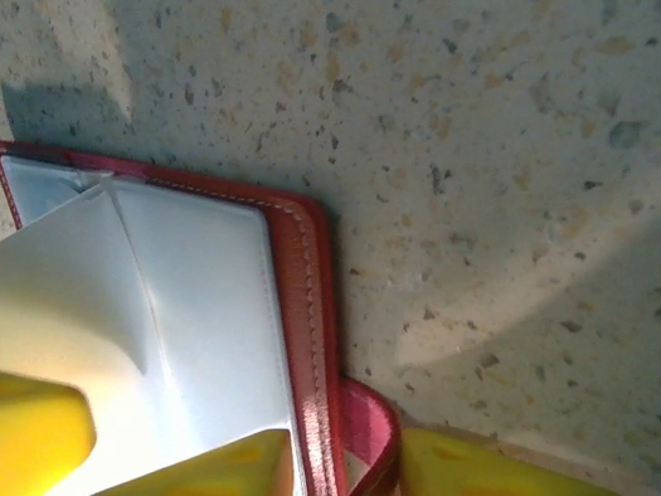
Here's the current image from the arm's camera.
the point at (229, 95)/the point at (515, 378) farther from lens: the point at (229, 95)
the point at (406, 90) z-depth: 2.9 inches
the point at (130, 332) vs the point at (120, 11) closest: the point at (120, 11)
Euclidean the point at (406, 90)–the point at (120, 11): 3.0 inches
the point at (549, 327) camera range: 2.8 inches
camera depth of the point at (567, 393): 2.9 inches
